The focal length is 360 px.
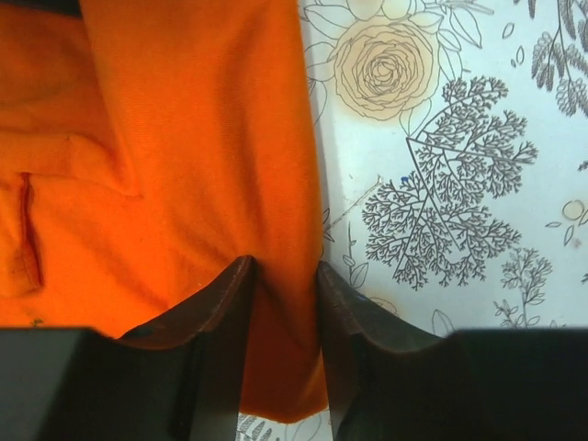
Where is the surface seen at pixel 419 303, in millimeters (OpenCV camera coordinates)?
(55, 33, 149)

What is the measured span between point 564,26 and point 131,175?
0.18 meters

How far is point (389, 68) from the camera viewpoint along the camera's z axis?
5.57 inches

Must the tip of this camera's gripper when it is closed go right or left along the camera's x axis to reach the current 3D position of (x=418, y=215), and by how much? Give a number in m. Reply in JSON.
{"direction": "right", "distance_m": 0.055}

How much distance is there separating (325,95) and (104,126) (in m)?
0.10

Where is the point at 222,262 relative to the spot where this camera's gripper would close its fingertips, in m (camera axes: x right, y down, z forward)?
(-0.026, -0.002, 0.005)

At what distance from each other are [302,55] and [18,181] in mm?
137

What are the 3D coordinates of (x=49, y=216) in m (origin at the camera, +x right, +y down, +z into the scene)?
(-0.110, -0.003, 0.165)

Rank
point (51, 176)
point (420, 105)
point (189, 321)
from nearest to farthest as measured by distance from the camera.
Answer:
point (189, 321) → point (420, 105) → point (51, 176)

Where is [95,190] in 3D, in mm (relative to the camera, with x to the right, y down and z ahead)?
(-86, -15, 161)

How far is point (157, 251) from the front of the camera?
0.16 metres

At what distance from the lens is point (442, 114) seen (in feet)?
0.46

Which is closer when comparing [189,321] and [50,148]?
[189,321]

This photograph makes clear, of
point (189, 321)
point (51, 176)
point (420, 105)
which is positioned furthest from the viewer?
point (51, 176)

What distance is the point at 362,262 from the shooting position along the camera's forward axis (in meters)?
0.15

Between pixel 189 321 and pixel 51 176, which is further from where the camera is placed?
pixel 51 176

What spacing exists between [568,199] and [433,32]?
82 millimetres

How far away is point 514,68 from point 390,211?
70mm

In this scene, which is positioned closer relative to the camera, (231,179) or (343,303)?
(343,303)

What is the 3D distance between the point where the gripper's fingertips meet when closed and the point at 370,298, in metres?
0.04

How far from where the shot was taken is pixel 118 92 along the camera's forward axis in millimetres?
148

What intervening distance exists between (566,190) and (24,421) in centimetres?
16.8

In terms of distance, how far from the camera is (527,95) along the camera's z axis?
134mm

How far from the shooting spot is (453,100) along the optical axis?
13.8 centimetres

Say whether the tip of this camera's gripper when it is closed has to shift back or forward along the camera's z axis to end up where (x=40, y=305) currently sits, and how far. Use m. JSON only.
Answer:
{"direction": "forward", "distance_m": 0.022}

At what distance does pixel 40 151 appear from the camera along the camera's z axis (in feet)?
0.51

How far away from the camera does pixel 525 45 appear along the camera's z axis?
132mm
